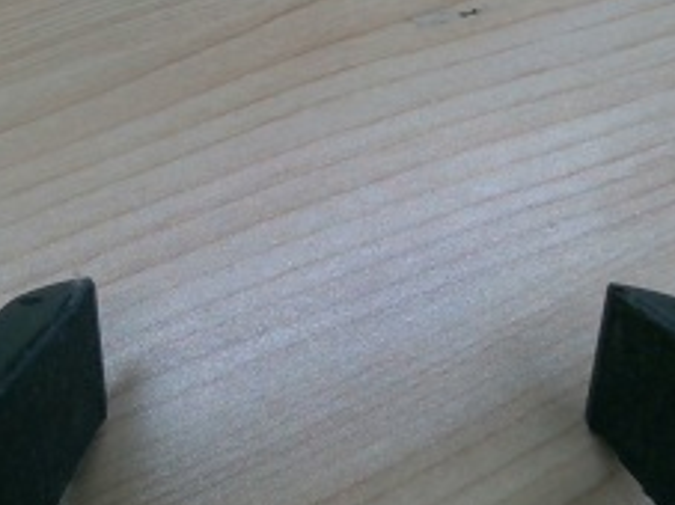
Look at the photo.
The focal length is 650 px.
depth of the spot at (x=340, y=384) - 0.11 m
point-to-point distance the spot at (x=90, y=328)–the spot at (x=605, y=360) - 0.07 m
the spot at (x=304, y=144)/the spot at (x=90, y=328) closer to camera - the spot at (x=90, y=328)
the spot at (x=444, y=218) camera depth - 0.13 m
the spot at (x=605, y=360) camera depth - 0.09 m
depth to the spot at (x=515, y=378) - 0.11 m
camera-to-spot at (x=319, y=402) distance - 0.11 m
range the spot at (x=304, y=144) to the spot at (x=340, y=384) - 0.05 m
